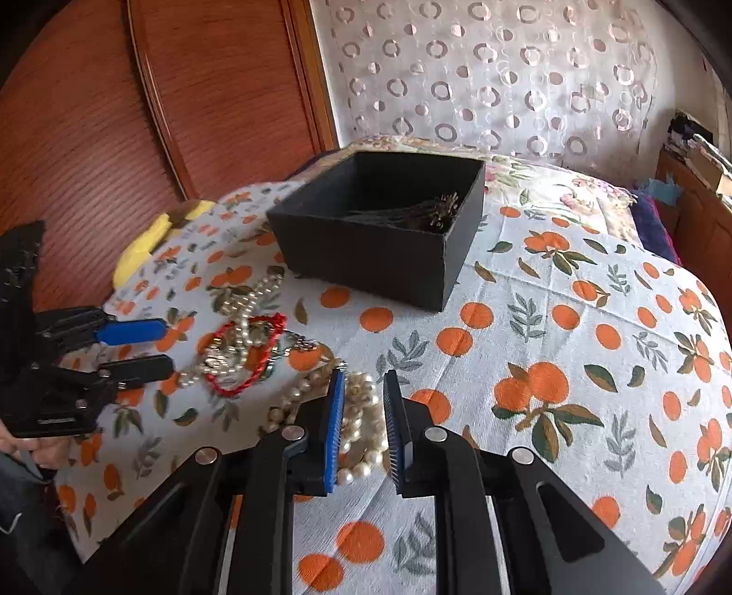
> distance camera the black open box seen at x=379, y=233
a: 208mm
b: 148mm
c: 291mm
b
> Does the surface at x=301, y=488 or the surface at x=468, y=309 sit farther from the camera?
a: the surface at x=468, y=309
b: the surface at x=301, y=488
a
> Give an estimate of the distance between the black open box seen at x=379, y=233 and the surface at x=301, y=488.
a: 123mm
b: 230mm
a
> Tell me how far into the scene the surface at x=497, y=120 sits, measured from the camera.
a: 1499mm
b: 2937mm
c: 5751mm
a
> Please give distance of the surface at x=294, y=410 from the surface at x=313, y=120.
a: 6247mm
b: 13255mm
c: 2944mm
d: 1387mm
d
